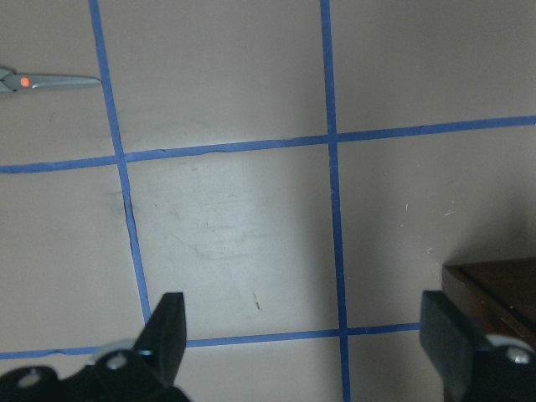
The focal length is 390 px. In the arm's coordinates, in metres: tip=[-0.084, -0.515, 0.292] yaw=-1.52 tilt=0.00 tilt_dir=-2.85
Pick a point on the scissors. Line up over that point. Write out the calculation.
Scissors: pixel (12, 83)
Where the gripper would land: (290, 181)
Offset right in the image ≈ -0.300 m
Offset up in the image ≈ 0.112 m
Image right, in the arm's axes = (cos(yaw), sin(yaw)) = (cos(-1.52), sin(-1.52)) = (0.051, -0.999)
Image up, in the arm's axes = (-sin(yaw), cos(yaw)) = (0.999, 0.051)
Move = offset right * image right + offset up * image up = -0.300 * (0.051, -0.999) + 0.112 * (0.999, 0.051) = (0.097, 0.305) m
Goal = tip + move = (-0.084, -0.515) + (0.097, 0.305) = (0.013, -0.210) m
Length of the move = sqrt(0.097^2 + 0.305^2) = 0.320 m
Already lined up (within 0.02 m)? 0.320 >= 0.02, so no
